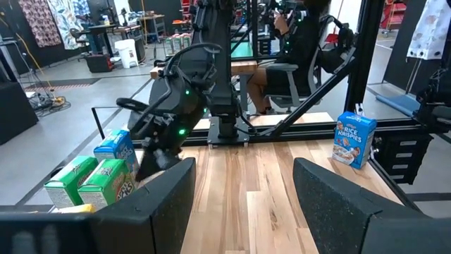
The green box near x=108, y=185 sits 0.302 m from the gripper's fingertips.
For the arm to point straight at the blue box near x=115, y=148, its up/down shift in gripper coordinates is 0.120 m down.
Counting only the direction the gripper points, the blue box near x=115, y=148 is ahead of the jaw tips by 0.280 m.
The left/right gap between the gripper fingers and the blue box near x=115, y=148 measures 0.215 m to the left.
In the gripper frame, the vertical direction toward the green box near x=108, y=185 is down.
